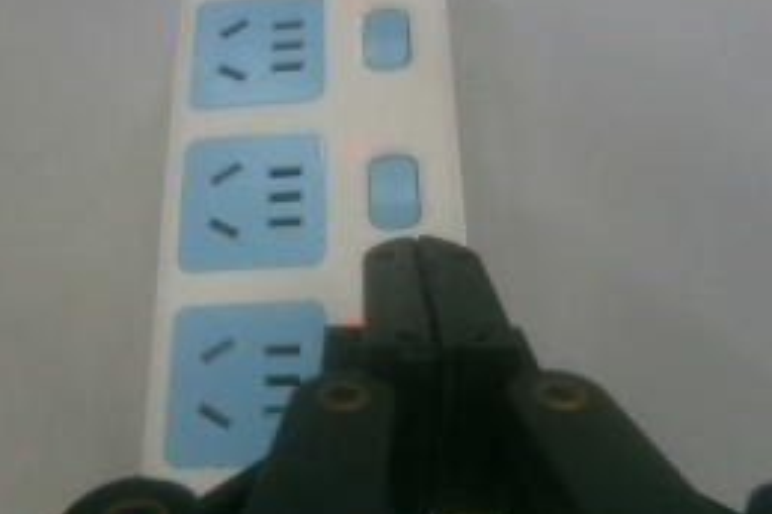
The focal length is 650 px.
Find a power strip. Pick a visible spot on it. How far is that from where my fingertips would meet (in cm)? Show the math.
Where the fingertips would meet: pixel (409, 284), depth ≈ 11.2 cm
Power strip: pixel (313, 158), depth ≈ 15.2 cm
Ahead = object depth - fingertip depth = 15.2 - 11.2 = 4.0 cm
Right of the fingertips ≈ -1.9 cm
Down from the fingertips ≈ -2.7 cm
Straight-line distance = √(ahead² + right² + down²) = √(4.0² + (-1.9)² + (-2.7)²) = 5.2 cm
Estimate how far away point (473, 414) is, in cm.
7.8
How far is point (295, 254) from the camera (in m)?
0.145
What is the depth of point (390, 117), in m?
0.154
